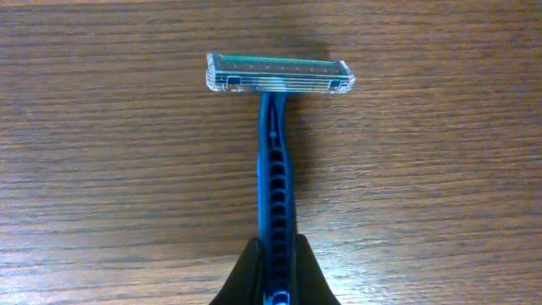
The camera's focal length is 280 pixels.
[request] how far is pixel x=143, y=119 from pixel x=220, y=46 in real life
Reply in plain English.
[reply] Taking depth into account, pixel x=220, y=46 and pixel x=143, y=119 are 3.7cm apart.
[request] Camera distance of pixel x=143, y=119? Reply in plain English.
[reply] As far as I can tell, pixel x=143, y=119 is 9.6cm from the camera.
[request] what is distance of pixel x=85, y=164 to the camera
Reply in plain English.
[reply] The image puts pixel x=85, y=164 at a depth of 9.6cm.
[request] What distance separates pixel x=309, y=74 from the camera? Reply in plain English.
[reply] Pixel x=309, y=74 has a depth from the camera of 8.4cm.
[request] So how far away from us is pixel x=79, y=74 in this picture? Reply in plain English.
[reply] The distance from the camera to pixel x=79, y=74 is 9.4cm.
